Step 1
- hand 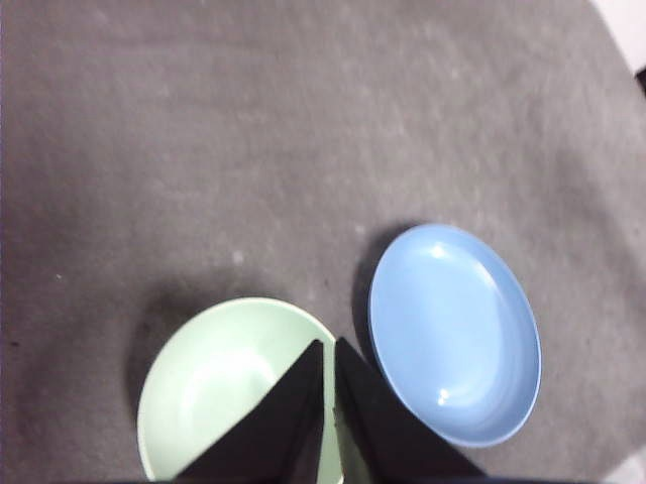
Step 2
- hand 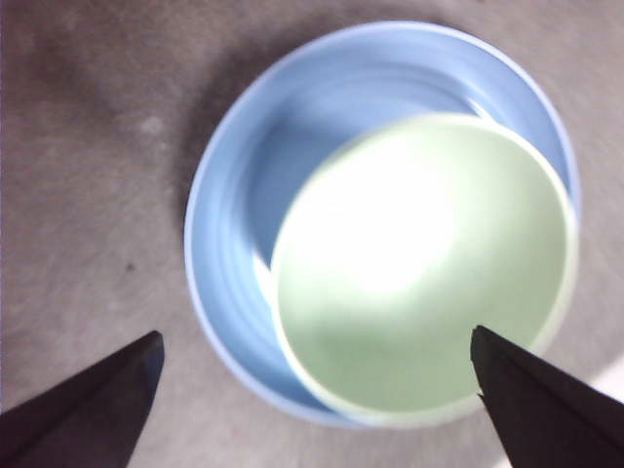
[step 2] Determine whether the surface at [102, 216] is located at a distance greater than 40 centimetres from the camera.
Nope.
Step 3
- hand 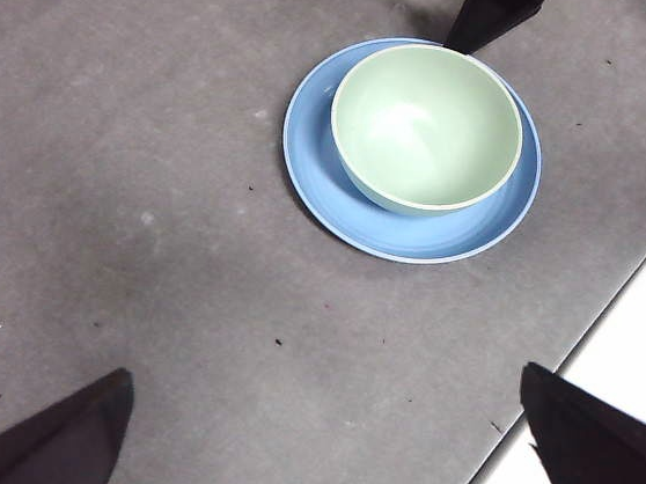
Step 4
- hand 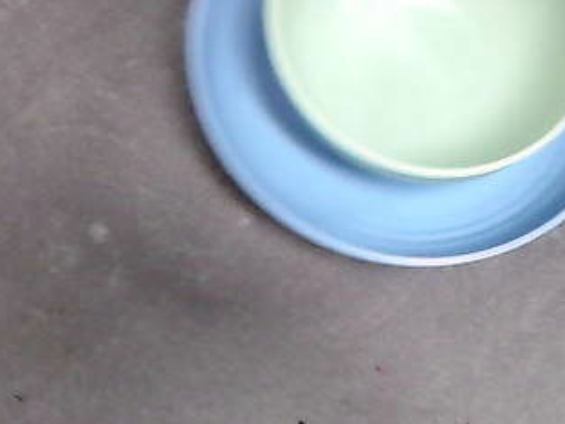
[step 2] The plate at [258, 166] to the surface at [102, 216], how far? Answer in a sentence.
A string stretched from the plate at [258, 166] to the surface at [102, 216] would measure 7.6 centimetres.
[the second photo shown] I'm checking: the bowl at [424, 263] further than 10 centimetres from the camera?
Yep.
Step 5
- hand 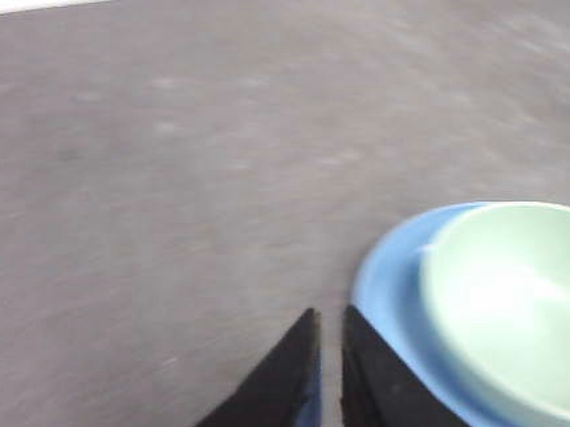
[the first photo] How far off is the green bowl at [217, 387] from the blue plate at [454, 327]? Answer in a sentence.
The distance from the blue plate at [454, 327] to the green bowl at [217, 387] is 22.9 centimetres.
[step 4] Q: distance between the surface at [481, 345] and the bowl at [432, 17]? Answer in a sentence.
The Euclidean distance from the surface at [481, 345] to the bowl at [432, 17] measures 17.7 centimetres.
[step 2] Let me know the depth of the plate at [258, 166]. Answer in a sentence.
The plate at [258, 166] sits 20.5 centimetres from the camera.
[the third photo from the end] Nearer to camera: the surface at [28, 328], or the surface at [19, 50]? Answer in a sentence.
Between the surface at [28, 328] and the surface at [19, 50], the one that comes first in depth is the surface at [28, 328].
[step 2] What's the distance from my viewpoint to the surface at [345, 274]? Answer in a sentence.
The depth at the surface at [345, 274] is 22.6 centimetres.
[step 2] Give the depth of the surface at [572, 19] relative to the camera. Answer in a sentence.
Seen from the camera, the surface at [572, 19] lies at a depth of 22.9 centimetres.
